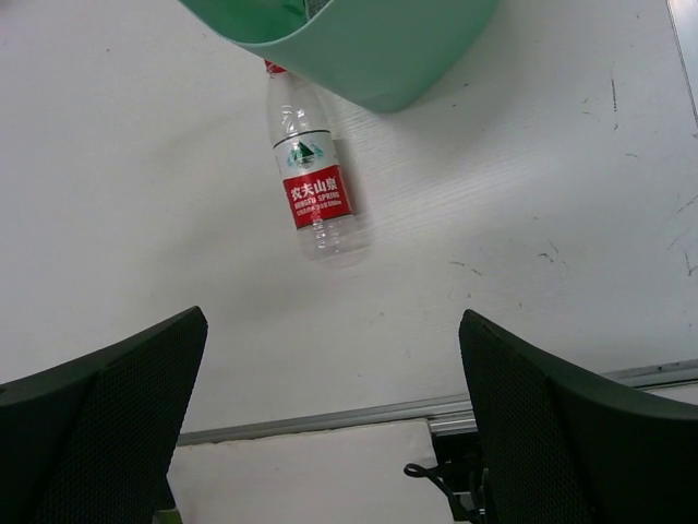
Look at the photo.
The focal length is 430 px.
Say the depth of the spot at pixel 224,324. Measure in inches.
It's roughly 22.1 inches from the lens.
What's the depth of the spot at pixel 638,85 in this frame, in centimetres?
It's about 37.6 centimetres away.
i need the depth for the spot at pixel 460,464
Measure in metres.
0.484 metres.
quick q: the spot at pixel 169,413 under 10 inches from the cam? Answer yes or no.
yes
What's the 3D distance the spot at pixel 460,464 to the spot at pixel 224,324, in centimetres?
It's about 33.7 centimetres.
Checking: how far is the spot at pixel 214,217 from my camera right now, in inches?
Its depth is about 21.3 inches.
